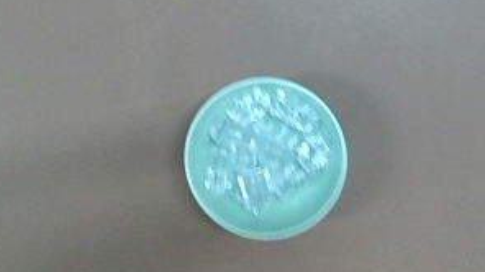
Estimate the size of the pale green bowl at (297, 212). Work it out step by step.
True size: about 13.7 cm
Opposite edges: (265, 77), (265, 240)
Size in pixels = 240 - 77 = 163 px
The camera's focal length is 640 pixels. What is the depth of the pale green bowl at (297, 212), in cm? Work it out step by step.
Depth = focal length * true size / size in pixels = 640 * 13.7 / 163 = 53.8 cm
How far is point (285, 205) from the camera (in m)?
0.55
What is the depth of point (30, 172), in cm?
58.3
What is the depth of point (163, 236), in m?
0.59
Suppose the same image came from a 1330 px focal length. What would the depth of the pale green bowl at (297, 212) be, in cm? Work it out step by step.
Depth = focal length * true size / size in pixels = 1330 * 13.7 / 163 = 111.8 cm
